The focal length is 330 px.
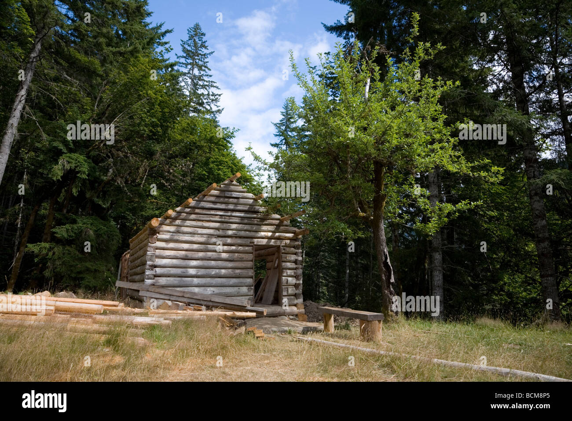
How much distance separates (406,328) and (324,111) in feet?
22.4

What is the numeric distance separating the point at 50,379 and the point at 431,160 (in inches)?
375

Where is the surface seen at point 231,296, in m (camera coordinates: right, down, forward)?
(-1.96, 3.11, 11.83)

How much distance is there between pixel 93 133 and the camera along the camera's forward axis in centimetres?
1678

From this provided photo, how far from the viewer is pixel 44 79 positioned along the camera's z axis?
50.2 feet

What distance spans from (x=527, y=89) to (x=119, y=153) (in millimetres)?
19895

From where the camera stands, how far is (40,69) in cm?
1488

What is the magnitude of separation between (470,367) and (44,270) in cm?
1849

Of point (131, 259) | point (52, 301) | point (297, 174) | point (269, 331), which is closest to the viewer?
point (52, 301)

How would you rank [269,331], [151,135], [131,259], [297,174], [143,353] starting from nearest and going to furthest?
[143,353]
[269,331]
[297,174]
[131,259]
[151,135]

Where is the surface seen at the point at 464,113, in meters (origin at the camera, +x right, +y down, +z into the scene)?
(8.10, -4.40, 14.85)

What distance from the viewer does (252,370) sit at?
5.00 metres

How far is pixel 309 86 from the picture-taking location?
1059 centimetres

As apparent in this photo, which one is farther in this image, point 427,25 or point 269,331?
point 427,25

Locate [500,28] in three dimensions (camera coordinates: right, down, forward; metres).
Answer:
(8.35, -7.08, 12.73)

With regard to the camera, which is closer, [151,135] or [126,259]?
[126,259]

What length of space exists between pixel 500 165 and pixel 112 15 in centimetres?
2532

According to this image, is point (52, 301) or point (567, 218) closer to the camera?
point (52, 301)

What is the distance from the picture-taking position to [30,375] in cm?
380

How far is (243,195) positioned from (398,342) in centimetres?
807

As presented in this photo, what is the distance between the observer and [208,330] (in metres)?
6.83

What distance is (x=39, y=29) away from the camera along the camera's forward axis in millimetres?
14180

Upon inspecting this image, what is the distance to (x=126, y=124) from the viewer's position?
727 inches
